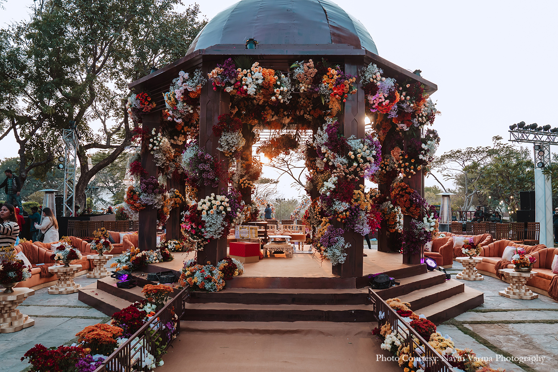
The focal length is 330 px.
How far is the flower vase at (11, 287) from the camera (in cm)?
623.0
